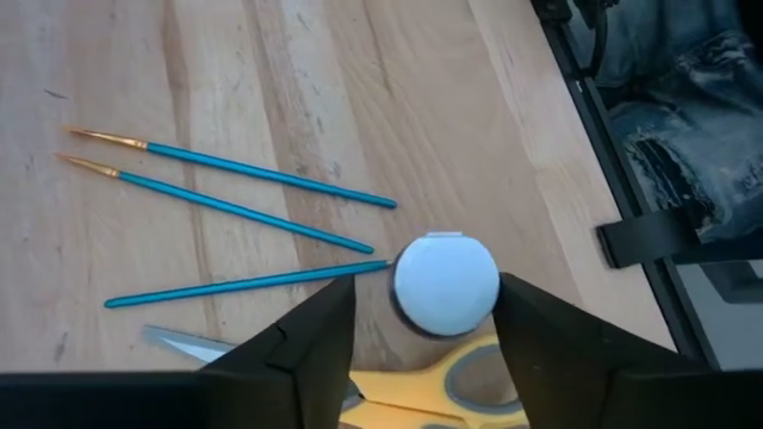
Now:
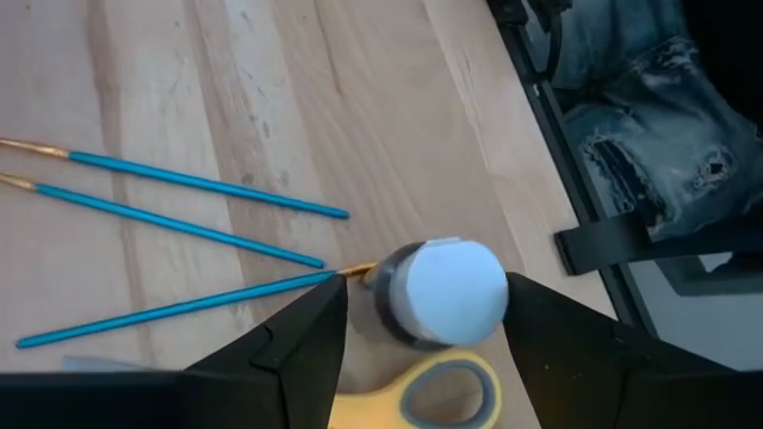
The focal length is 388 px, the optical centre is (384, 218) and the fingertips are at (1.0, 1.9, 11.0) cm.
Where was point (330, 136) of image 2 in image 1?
[379, 130]
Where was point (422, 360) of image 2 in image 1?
[461, 344]
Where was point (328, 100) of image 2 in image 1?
[377, 96]
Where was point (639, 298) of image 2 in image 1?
[684, 293]
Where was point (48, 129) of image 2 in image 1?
[130, 123]
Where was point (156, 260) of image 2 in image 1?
[222, 241]
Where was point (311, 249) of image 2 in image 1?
[362, 236]
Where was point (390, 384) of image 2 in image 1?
[432, 365]
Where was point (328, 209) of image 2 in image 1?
[377, 198]
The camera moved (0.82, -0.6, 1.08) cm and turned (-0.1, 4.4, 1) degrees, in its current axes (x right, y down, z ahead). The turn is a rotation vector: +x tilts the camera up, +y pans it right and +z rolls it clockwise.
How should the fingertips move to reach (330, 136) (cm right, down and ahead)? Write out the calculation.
Same point in image 1: (379, 130)
Lens distortion: small
With the camera's turn undone = (379, 130) rotated by (0.1, -4.4, -1) degrees = (348, 129)
Parallax in x = 348 - 330 = 18 px
Pixels from centre = 348 - 384 = -36 px
Depth = (focal length * move right - pixels from centre * move ahead) / parallax = (388 * 0.82 - (-36) * 1.08) / 18 = (318.16 - (-38.88)) / 18 = 357.04 / 18 = 19.8 cm
Right of the camera = (x - centre x) * depth / focal length = (330 - 384) * 19.8 / 388 = -2.8 cm
Down from the camera = (y - centre y) * depth / focal length = (136 - 218) * 19.8 / 388 = -4.2 cm
From the fingertips = (right, down, depth) - fingertips = (-2.8, -4.2, 19.8) - (1.0, 1.9, 11.0) = (-3.8, -6.1, 8.8) cm
Would closing now pinch that exact spot? no
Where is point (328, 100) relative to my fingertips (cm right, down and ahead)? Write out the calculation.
Same point in image 1: (377, 96)
Lens distortion: small
With the camera's turn undone = (377, 96) rotated by (0.1, -4.4, -1) degrees = (345, 95)
Parallax in x = 345 - 328 = 17 px
Pixels from centre = 345 - 384 = -39 px
Depth = (focal length * move right - pixels from centre * move ahead) / parallax = (388 * 0.82 - (-39) * 1.08) / 17 = (318.16 - (-42.12)) / 17 = 360.28 / 17 = 21.2 cm
Right of the camera = (x - centre x) * depth / focal length = (328 - 384) * 21.2 / 388 = -3.1 cm
Down from the camera = (y - centre y) * depth / focal length = (100 - 218) * 21.2 / 388 = -6.4 cm
From the fingertips = (right, down, depth) - fingertips = (-3.1, -6.4, 21.2) - (1.0, 1.9, 11.0) = (-4.1, -8.3, 10.2) cm
Would closing now pinch that exact spot? no
